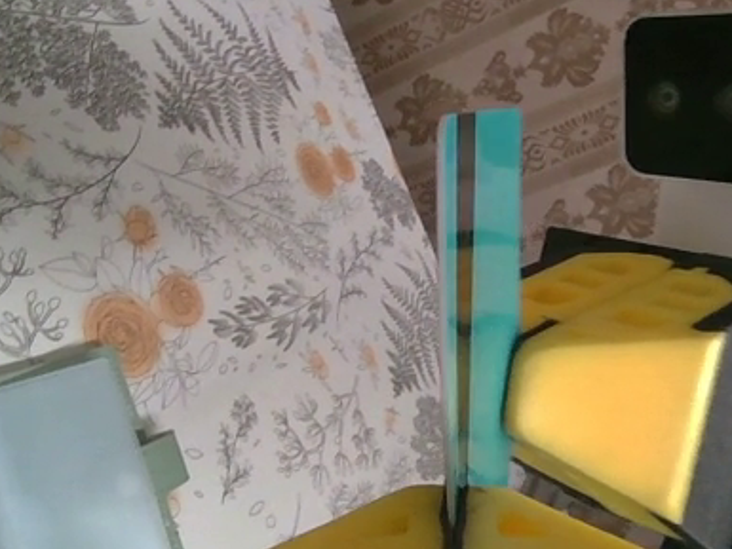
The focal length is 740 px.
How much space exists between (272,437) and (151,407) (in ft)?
0.255

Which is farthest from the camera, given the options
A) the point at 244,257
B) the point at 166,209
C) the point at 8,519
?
the point at 244,257

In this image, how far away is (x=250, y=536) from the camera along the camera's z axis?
0.351 m

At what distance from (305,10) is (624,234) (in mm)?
323

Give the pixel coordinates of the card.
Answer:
(481, 310)

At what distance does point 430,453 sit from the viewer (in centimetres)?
51.8

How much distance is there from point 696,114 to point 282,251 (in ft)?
0.984

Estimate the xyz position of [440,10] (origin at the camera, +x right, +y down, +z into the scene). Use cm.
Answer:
(6.7, -23.7, 65.3)

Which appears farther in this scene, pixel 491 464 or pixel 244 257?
pixel 244 257

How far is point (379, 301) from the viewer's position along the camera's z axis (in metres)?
0.526

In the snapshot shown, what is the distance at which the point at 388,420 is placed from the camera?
0.485 m

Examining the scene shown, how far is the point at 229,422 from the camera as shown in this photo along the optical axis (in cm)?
36.4

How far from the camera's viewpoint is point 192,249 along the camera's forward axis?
382mm

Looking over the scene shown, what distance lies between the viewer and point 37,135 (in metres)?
0.323

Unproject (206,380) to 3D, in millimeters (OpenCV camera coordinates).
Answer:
(-75, 50, 361)

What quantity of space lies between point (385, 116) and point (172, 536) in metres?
0.477

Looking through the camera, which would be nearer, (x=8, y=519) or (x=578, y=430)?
(x=578, y=430)

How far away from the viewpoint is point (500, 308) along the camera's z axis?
0.376 ft
